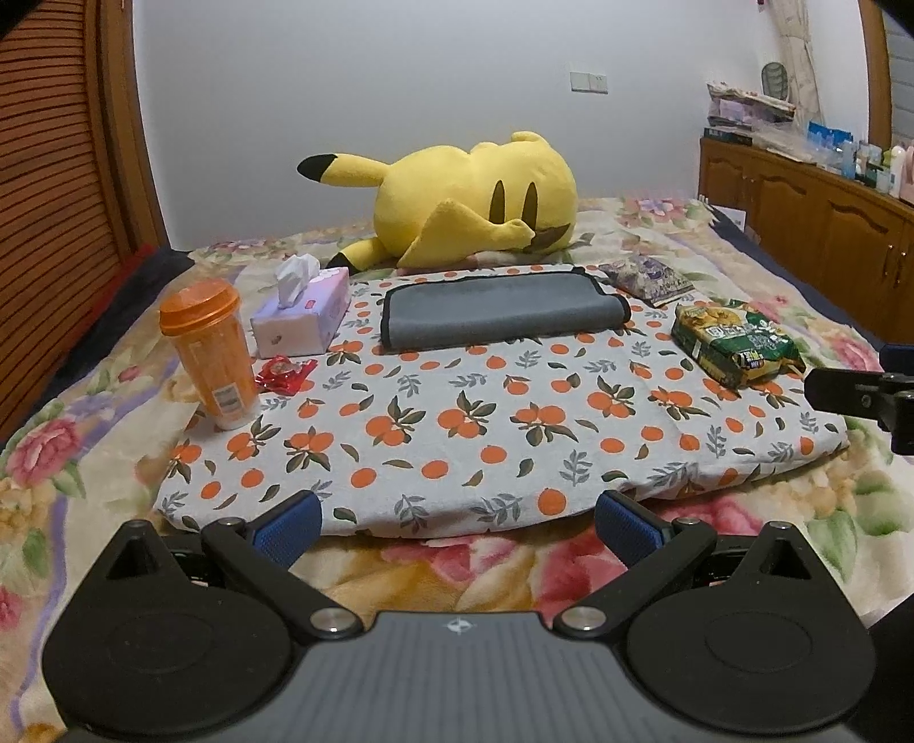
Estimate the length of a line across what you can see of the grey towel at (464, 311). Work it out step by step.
True span: about 29.7 cm
Edge pixels: (380, 321), (619, 295)
Span in pixels = sqrt((619 - 380)^2 + (321 - 295)^2) = 240 px
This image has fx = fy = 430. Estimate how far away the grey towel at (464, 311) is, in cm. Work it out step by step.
Depth = focal length * true span / span in pixels = 430 * 29.7 / 240 = 53.2 cm
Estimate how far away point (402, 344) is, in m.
0.48
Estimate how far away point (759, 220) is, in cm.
132.6
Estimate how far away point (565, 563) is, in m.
0.28
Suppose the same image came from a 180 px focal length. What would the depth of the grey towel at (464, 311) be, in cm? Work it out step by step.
Depth = focal length * true span / span in pixels = 180 * 29.7 / 240 = 22.3 cm
